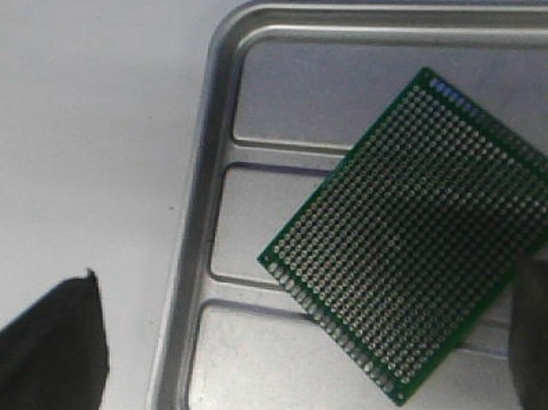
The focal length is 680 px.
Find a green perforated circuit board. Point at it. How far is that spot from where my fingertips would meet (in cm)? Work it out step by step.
Where the fingertips would meet: pixel (311, 321), depth ≈ 11.7 cm
Green perforated circuit board: pixel (411, 238), depth ≈ 20.3 cm
Ahead = object depth - fingertip depth = 20.3 - 11.7 = 8.6 cm
Right of the fingertips ≈ 3.2 cm
Down from the fingertips ≈ -0.1 cm
Distance = sqrt(ahead^2 + right^2 + down^2) = sqrt(8.6^2 + 3.2^2 + (-0.1)^2) = 9.2 cm
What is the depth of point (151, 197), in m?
0.236
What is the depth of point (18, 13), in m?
0.273
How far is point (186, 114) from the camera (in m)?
0.240
